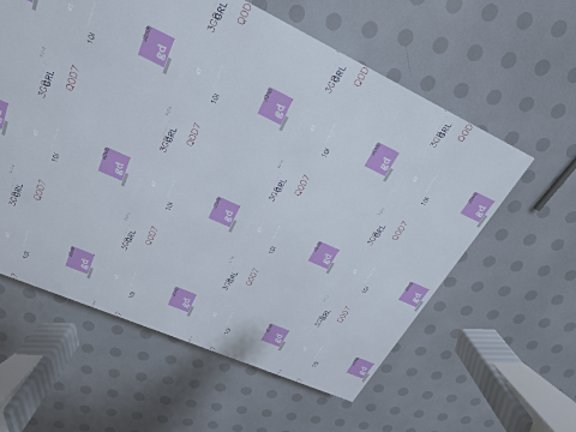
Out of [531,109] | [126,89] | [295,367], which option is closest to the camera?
[126,89]

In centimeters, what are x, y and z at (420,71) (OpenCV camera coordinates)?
(6.1, -6.8, 19.0)

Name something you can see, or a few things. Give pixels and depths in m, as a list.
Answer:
- book [211, 179]: 0.184 m

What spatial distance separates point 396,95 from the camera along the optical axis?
0.580ft

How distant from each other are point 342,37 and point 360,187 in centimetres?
6.9

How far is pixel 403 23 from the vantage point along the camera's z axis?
0.596ft

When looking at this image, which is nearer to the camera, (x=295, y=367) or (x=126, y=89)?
(x=126, y=89)

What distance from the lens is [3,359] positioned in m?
0.232

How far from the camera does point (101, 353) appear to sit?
0.774ft

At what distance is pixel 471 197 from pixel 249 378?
0.551 ft

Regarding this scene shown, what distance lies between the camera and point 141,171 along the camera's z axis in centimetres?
17.9

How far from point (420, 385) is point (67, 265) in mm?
226

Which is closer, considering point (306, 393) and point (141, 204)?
point (141, 204)

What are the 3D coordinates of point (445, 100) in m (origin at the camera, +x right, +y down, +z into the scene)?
(0.075, -0.056, 0.196)

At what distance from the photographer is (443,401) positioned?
271 millimetres

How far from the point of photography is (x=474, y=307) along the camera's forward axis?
24.4 centimetres

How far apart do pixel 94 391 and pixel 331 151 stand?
0.212 metres

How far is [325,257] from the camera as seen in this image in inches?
8.04
